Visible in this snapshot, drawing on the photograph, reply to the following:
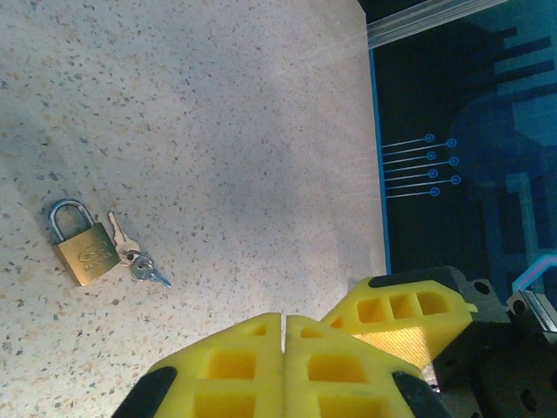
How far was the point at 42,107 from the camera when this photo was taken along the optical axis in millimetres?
167

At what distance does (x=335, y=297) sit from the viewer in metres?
0.433

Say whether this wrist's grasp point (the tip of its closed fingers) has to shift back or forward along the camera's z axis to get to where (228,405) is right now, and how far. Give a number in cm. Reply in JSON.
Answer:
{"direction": "back", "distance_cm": 3.4}

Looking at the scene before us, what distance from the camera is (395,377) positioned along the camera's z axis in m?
0.060

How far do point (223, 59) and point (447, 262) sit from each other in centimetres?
56.1

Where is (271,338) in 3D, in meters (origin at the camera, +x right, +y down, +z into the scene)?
(-0.002, 0.029, 0.075)

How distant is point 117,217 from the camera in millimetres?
194

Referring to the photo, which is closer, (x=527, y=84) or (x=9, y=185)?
(x=9, y=185)

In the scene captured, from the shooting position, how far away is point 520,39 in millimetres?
609

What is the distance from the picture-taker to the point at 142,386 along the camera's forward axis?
5.8 cm

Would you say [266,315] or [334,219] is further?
[334,219]

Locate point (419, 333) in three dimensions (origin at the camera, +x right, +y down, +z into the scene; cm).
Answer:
(5.2, 4.6, 12.3)

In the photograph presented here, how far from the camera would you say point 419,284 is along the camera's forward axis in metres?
0.136

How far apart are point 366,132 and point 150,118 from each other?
0.481 m

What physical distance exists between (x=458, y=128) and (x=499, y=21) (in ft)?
0.681

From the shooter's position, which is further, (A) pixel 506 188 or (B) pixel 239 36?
(A) pixel 506 188

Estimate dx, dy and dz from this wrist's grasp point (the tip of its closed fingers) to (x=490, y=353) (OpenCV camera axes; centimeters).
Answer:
(8.4, 2.4, 4.2)

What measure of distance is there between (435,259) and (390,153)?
0.770 ft

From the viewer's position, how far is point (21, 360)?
14.9cm

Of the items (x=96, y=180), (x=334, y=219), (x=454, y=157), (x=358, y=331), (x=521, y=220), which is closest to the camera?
(x=358, y=331)

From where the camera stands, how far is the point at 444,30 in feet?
2.235

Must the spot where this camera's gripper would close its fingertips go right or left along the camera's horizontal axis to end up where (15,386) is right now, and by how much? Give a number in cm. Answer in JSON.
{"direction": "left", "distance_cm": 11.6}

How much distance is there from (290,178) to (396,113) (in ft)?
1.515

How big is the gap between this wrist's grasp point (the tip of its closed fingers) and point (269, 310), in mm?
225

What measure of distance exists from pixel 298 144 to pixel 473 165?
0.419 meters

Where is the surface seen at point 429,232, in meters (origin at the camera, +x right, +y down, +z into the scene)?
(0.297, 0.046, 0.664)

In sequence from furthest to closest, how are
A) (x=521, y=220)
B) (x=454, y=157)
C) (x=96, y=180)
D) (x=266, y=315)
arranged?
(x=454, y=157) > (x=521, y=220) > (x=96, y=180) > (x=266, y=315)
